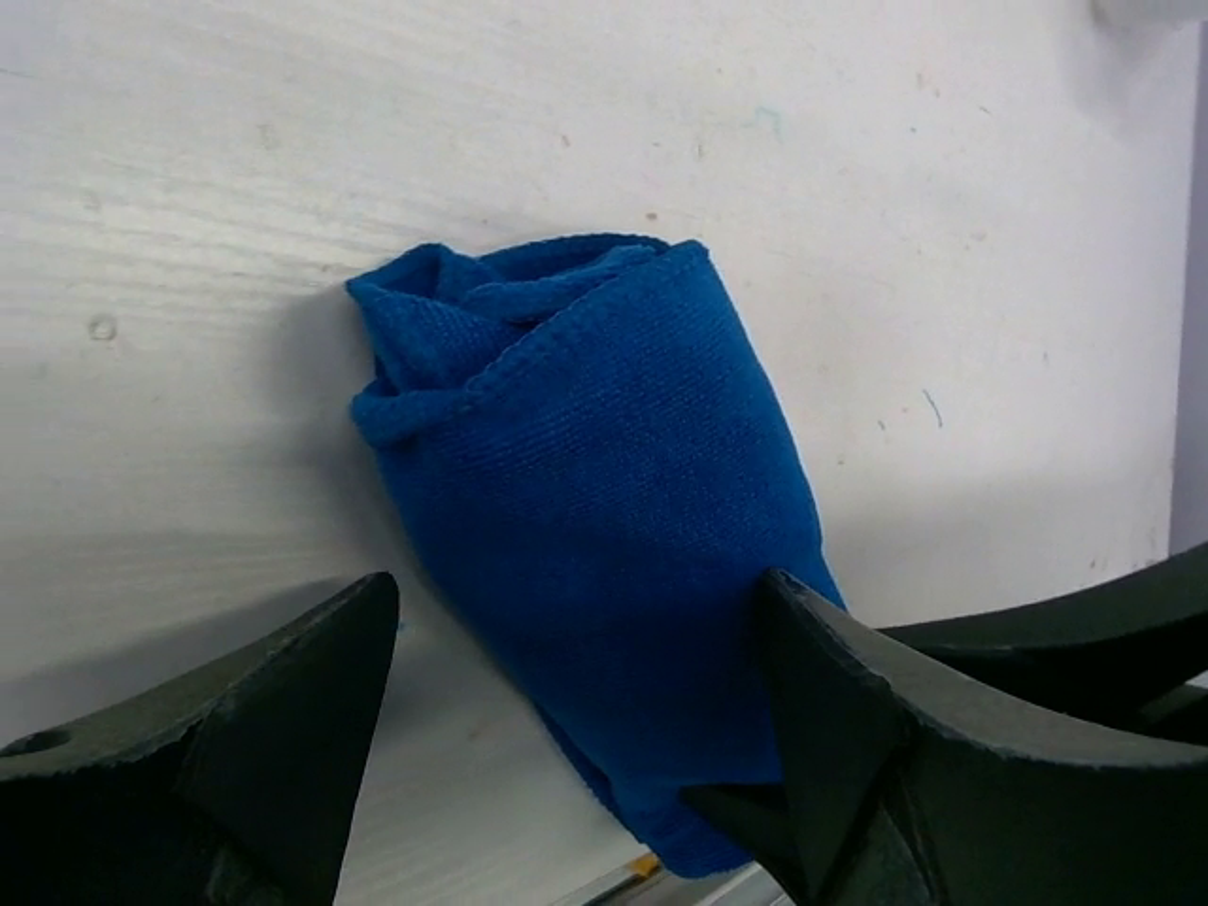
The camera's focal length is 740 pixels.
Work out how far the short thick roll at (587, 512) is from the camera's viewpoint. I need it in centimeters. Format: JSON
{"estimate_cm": 13.3}
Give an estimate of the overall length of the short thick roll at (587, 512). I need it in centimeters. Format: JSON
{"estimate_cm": 12.7}
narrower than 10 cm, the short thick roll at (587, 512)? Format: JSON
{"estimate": true}
